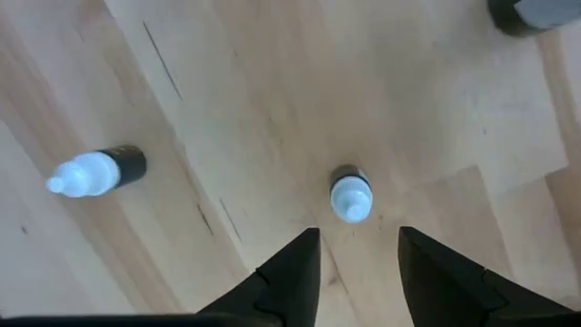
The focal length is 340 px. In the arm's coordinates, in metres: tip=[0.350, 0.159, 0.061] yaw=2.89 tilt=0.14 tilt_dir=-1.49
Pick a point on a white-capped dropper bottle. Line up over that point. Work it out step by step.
White-capped dropper bottle: pixel (350, 197)
Going straight down, the gripper lands at: (364, 220)
Offset right in the image: about -0.005 m
Offset up in the image: about 0.008 m
Image right, in the arm's axes = (cos(yaw), sin(yaw)) = (cos(2.89), sin(2.89)) = (-0.969, 0.249)
Image up, in the arm's axes = (-sin(yaw), cos(yaw)) = (-0.249, -0.969)
Move = offset right * image right + offset up * image up = -0.005 * (-0.969, 0.249) + 0.008 * (-0.249, -0.969) = (0.003, -0.009) m
Target = tip + move = (0.350, 0.159) + (0.003, -0.009) = (0.353, 0.150) m
Length of the move = sqrt(0.003^2 + (-0.009)^2) = 0.009 m
Lined up already (within 0.02 m)? 0.009 < 0.02, so yes
